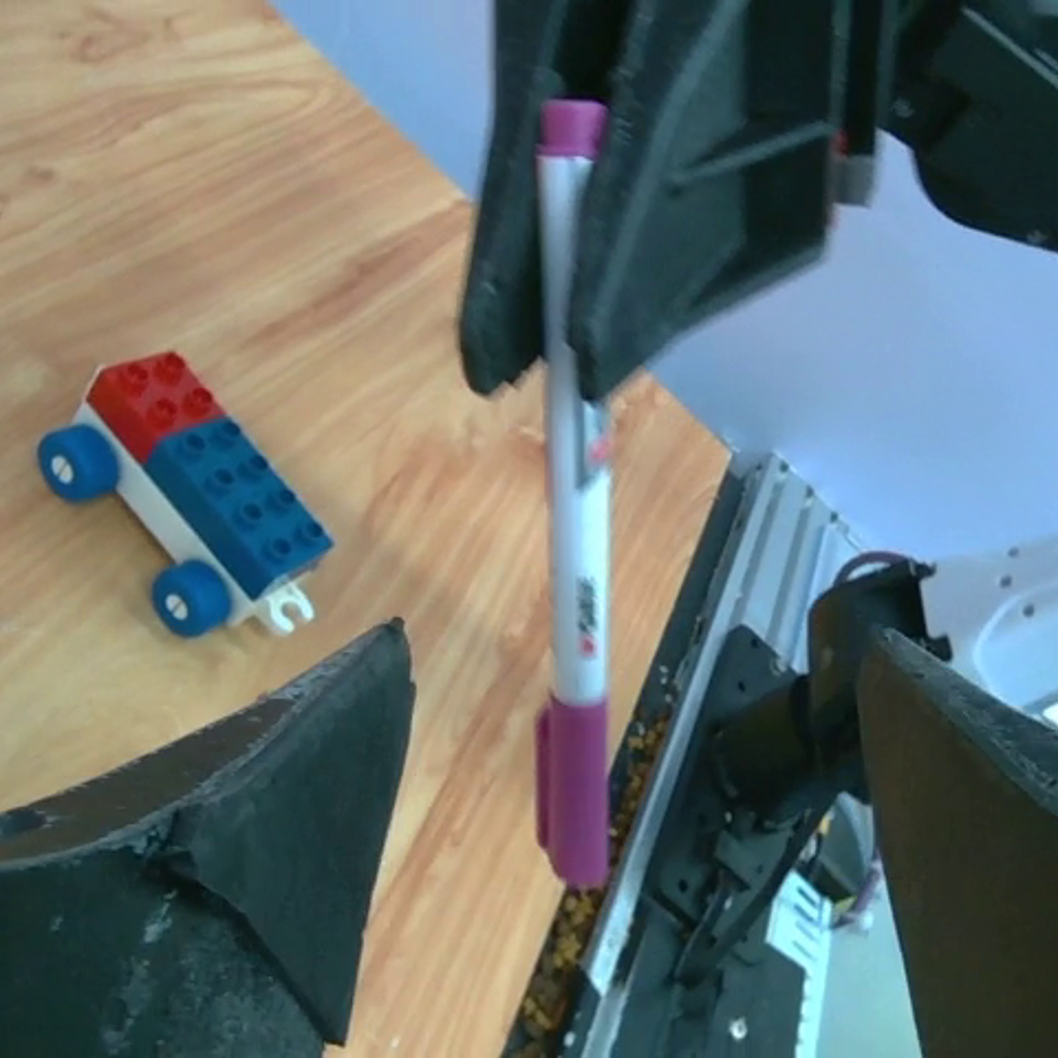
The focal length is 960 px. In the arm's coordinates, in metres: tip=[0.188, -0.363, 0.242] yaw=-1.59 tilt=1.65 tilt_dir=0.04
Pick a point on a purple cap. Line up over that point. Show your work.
Purple cap: pixel (571, 726)
Going straight down, the gripper lands at: (149, 1029)
Offset right in the picture ≈ 0.008 m
Offset up in the picture ≈ 0.004 m
Picture right, in the arm's axes = (cos(yaw), sin(yaw)) = (cos(-1.59), sin(-1.59)) = (-0.019, -1.000)
Picture up, in the arm's axes = (-sin(yaw), cos(yaw)) = (1.000, -0.019)
Move = offset right × picture right + offset up × picture up = 0.008 × (-0.019, -1.000) + 0.004 × (1.000, -0.019) = (0.004, -0.008) m
Target = tip + move = (0.188, -0.363) + (0.004, -0.008) = (0.192, -0.371) m
Distance to move = √(0.004² + (-0.008)²) = 0.009 m
Lined up to begin with (within 0.02 m)? 0.009 < 0.02, so yes
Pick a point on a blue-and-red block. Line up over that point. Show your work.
Blue-and-red block: pixel (177, 430)
Going straight down, the gripper lands at: (149, 1029)
Offset right in the picture ≈ -0.070 m (measured parallel to the ground, though from here the point appears right of the landing spot)
Offset up in the picture ≈ 0.173 m
Picture right, in the arm's axes = (cos(yaw), sin(yaw)) = (cos(-1.59), sin(-1.59)) = (-0.019, -1.000)
Picture up, in the arm's axes = (-sin(yaw), cos(yaw)) = (1.000, -0.019)
Move = offset right × picture right + offset up × picture up = -0.070 × (-0.019, -1.000) + 0.173 × (1.000, -0.019) = (0.174, 0.067) m
Target = tip + move = (0.188, -0.363) + (0.174, 0.067) = (0.362, -0.296) m
Distance to move = √(0.174² + 0.067²) = 0.186 m
Lined up to begin with (within 0.02 m)? 0.186 ≥ 0.02, so no
